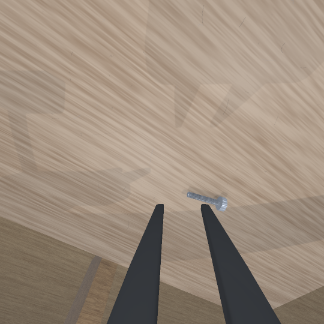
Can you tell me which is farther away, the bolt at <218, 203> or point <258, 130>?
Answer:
bolt at <218, 203>
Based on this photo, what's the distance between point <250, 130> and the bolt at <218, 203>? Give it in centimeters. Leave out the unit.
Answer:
12.7
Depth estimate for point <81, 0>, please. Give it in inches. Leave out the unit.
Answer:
6.9
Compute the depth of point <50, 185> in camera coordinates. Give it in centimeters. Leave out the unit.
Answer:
28.9
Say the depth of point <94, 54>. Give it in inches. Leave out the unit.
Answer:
7.7
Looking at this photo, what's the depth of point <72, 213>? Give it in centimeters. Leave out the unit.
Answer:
31.7
